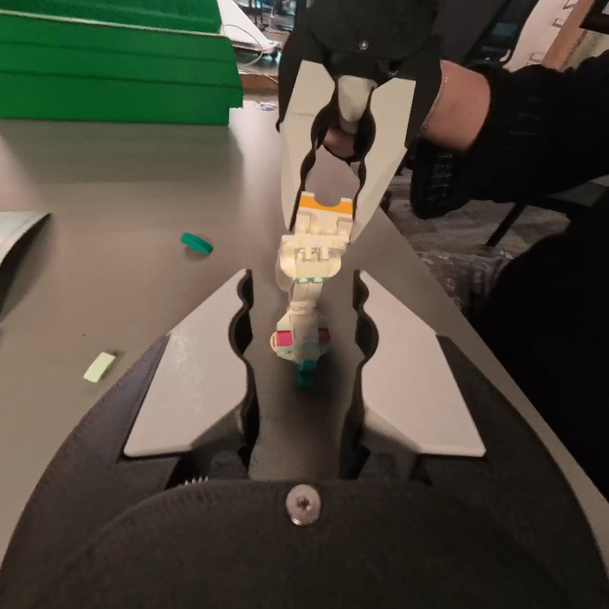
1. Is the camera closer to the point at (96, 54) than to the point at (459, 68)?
No.
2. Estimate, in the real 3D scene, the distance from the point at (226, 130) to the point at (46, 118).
20.3 cm.
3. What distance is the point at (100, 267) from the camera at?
22.7 cm.
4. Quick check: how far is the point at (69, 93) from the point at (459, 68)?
40.4 cm.
